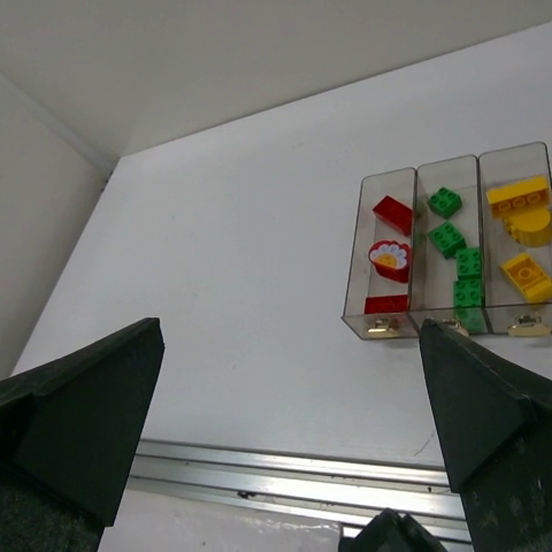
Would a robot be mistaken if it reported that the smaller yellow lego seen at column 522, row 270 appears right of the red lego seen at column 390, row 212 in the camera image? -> no
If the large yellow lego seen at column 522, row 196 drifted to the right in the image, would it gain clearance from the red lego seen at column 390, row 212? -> yes
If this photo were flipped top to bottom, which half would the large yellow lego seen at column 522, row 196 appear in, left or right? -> right
